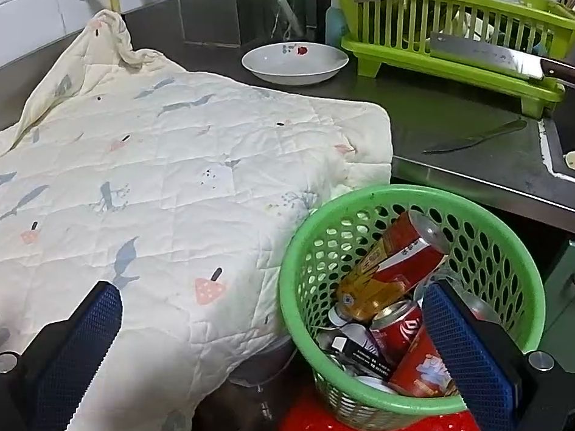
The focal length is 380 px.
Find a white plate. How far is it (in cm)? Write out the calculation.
Location: (278, 63)
Edges: (242, 64), (345, 64)
Size in the image = 345 - 242 = 103 px
True size ≈ 18.1 cm
Depth = focal length · true size / size in the image = 380 · 18.1 / 103 = 66.8 cm
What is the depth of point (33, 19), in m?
0.54
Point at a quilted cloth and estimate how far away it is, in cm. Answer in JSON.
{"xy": [146, 175], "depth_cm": 41.0}
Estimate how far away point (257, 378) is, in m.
0.76
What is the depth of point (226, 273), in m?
0.30
